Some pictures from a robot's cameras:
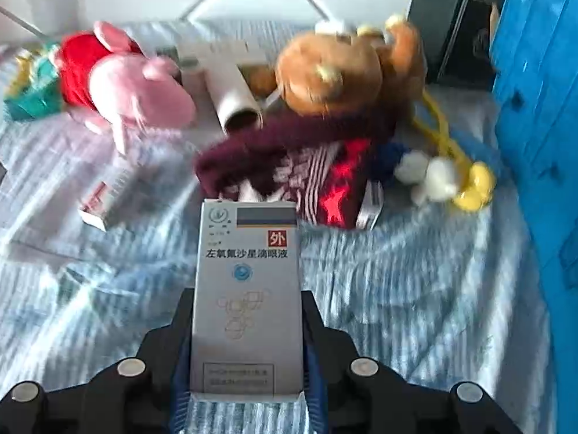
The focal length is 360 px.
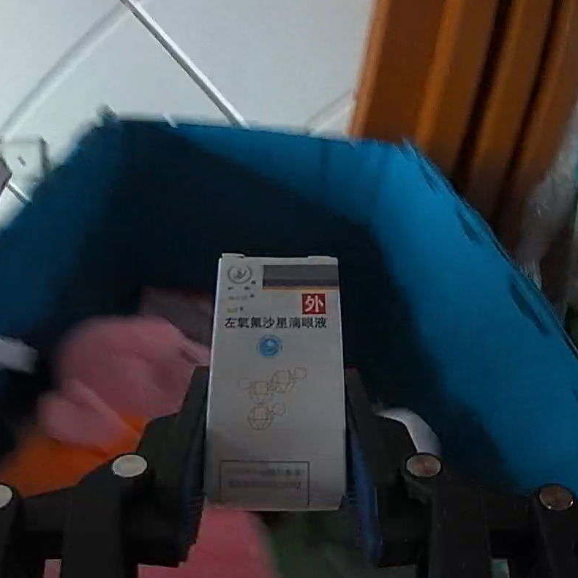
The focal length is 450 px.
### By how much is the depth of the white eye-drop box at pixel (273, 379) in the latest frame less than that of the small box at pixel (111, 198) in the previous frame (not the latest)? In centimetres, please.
20.9 centimetres.

